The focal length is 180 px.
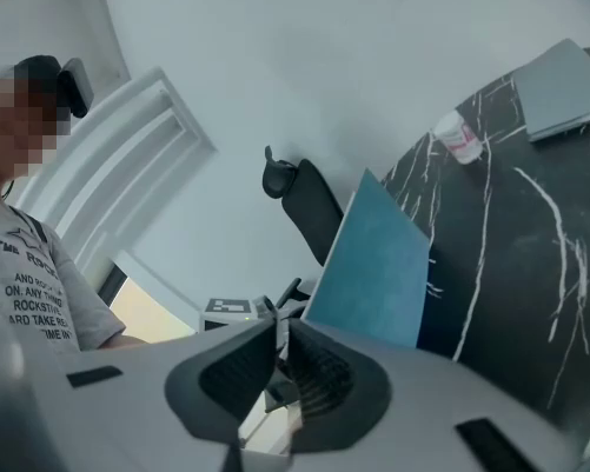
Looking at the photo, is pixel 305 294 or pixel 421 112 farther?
pixel 305 294

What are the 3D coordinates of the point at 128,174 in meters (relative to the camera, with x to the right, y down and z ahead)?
(-1.211, -0.446, 0.952)

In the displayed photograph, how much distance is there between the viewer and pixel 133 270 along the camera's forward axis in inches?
32.76

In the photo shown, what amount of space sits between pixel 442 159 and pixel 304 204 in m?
0.582

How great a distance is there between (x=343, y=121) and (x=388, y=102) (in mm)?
178

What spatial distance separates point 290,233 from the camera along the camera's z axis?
1190mm

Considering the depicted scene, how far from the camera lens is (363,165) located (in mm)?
684

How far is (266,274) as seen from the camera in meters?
1.120

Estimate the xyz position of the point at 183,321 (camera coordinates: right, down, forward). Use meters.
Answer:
(-0.639, 0.503, 0.859)

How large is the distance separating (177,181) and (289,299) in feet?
3.660

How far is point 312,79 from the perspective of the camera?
481 mm

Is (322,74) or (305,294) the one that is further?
(305,294)

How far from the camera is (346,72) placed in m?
0.412

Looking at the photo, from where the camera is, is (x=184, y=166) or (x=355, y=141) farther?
(x=184, y=166)

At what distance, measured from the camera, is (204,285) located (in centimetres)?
99.2

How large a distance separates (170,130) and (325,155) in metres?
1.242

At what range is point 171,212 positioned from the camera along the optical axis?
101.8cm

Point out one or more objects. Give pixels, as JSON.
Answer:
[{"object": "blue cover", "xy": [377, 271]}, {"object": "small cup", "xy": [459, 139]}]
